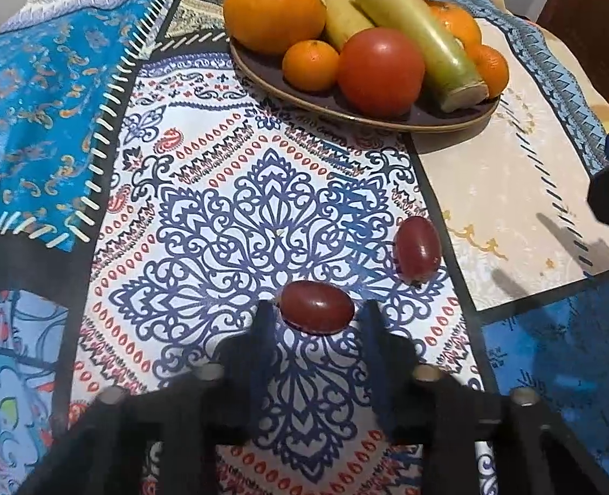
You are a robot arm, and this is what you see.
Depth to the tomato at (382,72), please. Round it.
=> Measured from the camera, the tomato at (382,72) is 14 cm away.
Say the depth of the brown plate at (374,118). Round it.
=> Measured from the camera, the brown plate at (374,118) is 17 cm away.
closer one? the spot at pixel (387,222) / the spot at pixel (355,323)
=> Weighing the spot at pixel (387,222) against the spot at pixel (355,323) for camera distance, the nearer is the spot at pixel (355,323).
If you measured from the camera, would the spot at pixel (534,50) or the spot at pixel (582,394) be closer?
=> Measured from the camera, the closer of the spot at pixel (534,50) and the spot at pixel (582,394) is the spot at pixel (582,394).
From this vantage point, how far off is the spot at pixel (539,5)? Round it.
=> By my estimate, the spot at pixel (539,5) is 128 cm from the camera.
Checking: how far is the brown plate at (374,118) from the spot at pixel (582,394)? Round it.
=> The brown plate at (374,118) and the spot at pixel (582,394) are 19 cm apart.
